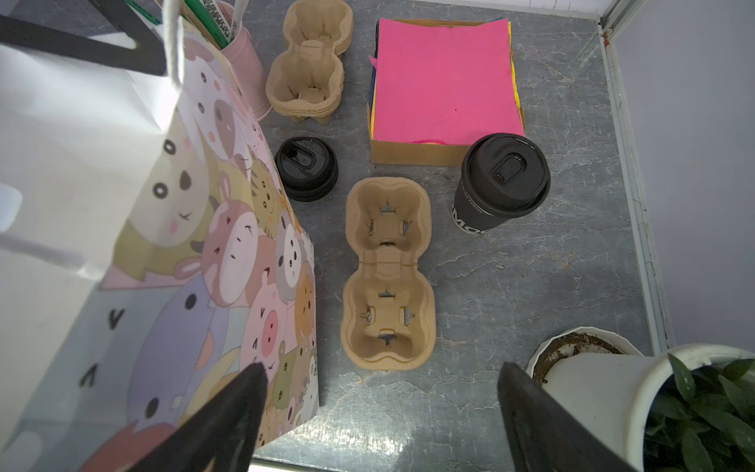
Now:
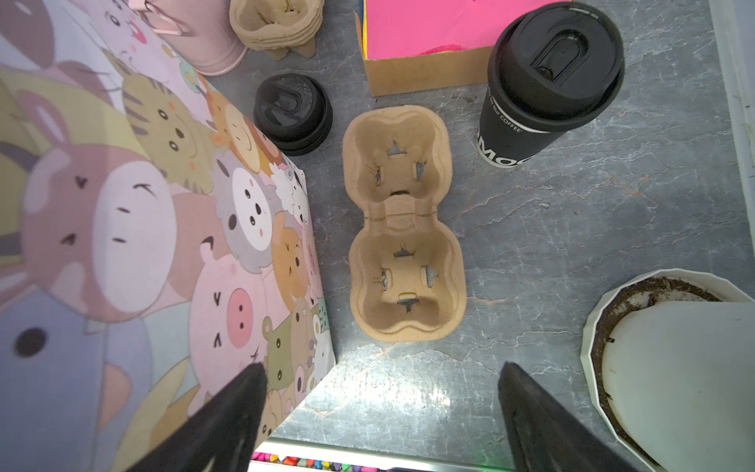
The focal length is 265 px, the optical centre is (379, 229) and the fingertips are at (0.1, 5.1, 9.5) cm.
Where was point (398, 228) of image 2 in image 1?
[385, 273]
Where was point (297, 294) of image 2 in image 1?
[305, 332]
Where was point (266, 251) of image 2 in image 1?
[293, 288]
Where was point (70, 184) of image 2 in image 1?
[225, 220]
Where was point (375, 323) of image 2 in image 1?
[359, 351]
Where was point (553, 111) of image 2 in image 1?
[503, 204]
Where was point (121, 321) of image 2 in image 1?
[221, 306]
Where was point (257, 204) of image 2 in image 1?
[295, 252]
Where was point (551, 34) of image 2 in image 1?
[504, 153]
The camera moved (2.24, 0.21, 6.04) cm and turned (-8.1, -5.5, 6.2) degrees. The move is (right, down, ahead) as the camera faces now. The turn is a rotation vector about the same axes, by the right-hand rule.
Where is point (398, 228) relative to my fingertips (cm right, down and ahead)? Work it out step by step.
In image 1: (385, 273)
Lens distortion: small
Corrected for the turn = (385, 273) rotated by (8.1, 5.5, -6.2) degrees = (413, 233)
Disparity in x = 413 - 398 = 15 px
Pixels from centre = 413 - 379 = 34 px
Depth = (focal length × move right - pixels from centre × move ahead) / disparity = (265 × 2.24 - 34 × 6.04) / 15 = (593.6 - 205.36) / 15 = 388.24 / 15 = 25.9 cm
Right of the camera = (x - centre x) × depth / focal length = (398 - 379) × 25.9 / 265 = 1.9 cm
Down from the camera = (y - centre y) × depth / focal length = (228 - 229) × 25.9 / 265 = -0.1 cm
From the fingertips = (right, down, depth) - fingertips = (1.9, -0.1, 25.9) - (0.1, 5.1, 9.5) = (1.8, -5.2, 16.4) cm
Between the fingers? no
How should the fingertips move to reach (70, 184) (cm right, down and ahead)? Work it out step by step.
In image 1: (225, 220)
Lens distortion: small
Corrected for the turn = (225, 220) rotated by (8.1, 5.5, -6.2) degrees = (254, 198)
Disparity in x = 254 - 70 = 184 px
Pixels from centre = 254 - 379 = -125 px
Depth = (focal length × move right - pixels from centre × move ahead) / disparity = (265 × 2.24 - (-125) × 6.04) / 184 = (593.6 - (-755)) / 184 = 1348.6 / 184 = 7.3 cm
Right of the camera = (x - centre x) × depth / focal length = (70 - 379) × 7.3 / 265 = -8.5 cm
Down from the camera = (y - centre y) × depth / focal length = (184 - 229) × 7.3 / 265 = -1.2 cm
From the fingertips = (right, down, depth) - fingertips = (-8.5, -1.2, 7.3) - (0.1, 5.1, 9.5) = (-8.6, -6.3, -2.2) cm
Between the fingers? no
